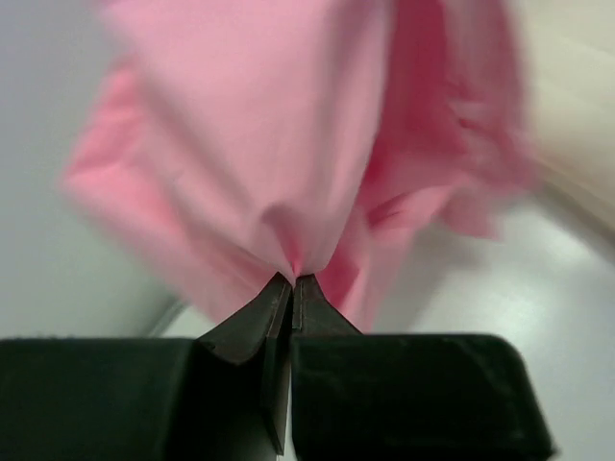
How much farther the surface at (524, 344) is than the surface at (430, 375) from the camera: 390 mm.
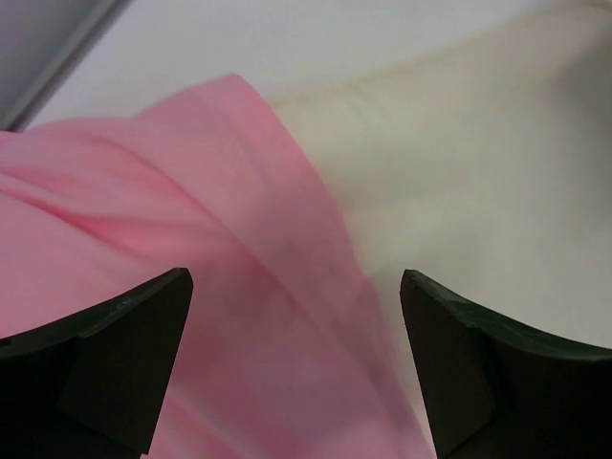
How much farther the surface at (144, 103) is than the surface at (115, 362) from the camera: 208 mm.
